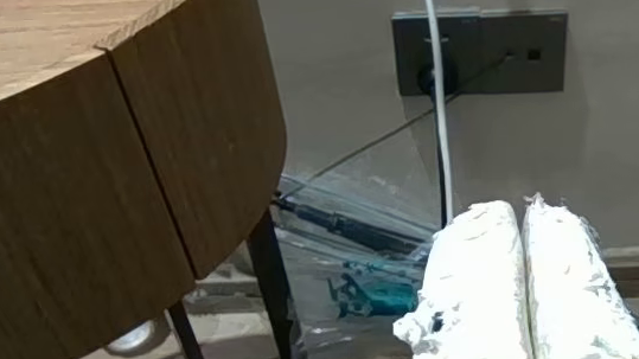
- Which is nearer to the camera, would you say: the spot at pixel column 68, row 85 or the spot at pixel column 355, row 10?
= spot at pixel column 68, row 85
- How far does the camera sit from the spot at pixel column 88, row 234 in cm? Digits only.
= 40.5
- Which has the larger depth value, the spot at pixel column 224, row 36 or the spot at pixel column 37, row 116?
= spot at pixel column 224, row 36
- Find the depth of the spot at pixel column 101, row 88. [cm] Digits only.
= 37.8
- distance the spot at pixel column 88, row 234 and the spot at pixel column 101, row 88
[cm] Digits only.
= 7.6
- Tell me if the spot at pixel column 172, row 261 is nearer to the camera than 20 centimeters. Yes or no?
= no
